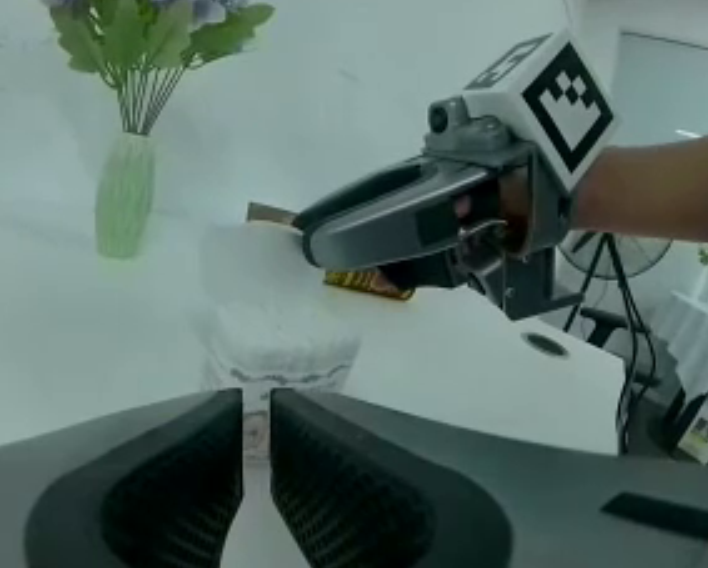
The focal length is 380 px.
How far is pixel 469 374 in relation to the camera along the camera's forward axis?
1.240 ft

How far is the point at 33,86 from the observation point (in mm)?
299

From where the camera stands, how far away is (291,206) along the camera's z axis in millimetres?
747

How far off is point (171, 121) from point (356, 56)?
0.446m

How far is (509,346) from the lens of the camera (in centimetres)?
47.9

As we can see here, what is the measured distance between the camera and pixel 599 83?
18.2 centimetres

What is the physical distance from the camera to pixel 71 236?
33.5 centimetres

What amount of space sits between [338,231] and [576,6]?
10.537ft

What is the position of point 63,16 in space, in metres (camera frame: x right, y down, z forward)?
(-0.228, -0.213, 0.196)

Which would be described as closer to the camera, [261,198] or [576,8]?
[261,198]

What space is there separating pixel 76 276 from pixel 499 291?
33.6 cm

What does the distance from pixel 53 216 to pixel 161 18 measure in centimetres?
28.7

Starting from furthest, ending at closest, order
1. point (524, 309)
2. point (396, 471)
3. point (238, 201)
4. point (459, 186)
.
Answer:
point (238, 201), point (524, 309), point (459, 186), point (396, 471)

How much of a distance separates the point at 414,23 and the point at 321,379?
0.955 metres

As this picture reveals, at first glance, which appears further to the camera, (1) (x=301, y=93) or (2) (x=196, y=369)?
(1) (x=301, y=93)

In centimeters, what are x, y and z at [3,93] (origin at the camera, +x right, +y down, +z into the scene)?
(-39.5, -20.7, 27.6)

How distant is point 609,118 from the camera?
0.190 metres

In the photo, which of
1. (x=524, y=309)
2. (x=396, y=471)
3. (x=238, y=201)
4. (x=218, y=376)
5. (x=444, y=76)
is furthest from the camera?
(x=444, y=76)

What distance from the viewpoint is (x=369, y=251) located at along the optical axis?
0.656 ft

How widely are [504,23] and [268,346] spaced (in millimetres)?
1625

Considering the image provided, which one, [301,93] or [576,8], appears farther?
[576,8]

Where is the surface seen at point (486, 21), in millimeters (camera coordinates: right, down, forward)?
(512, -887, 1136)

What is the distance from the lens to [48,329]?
0.210 meters
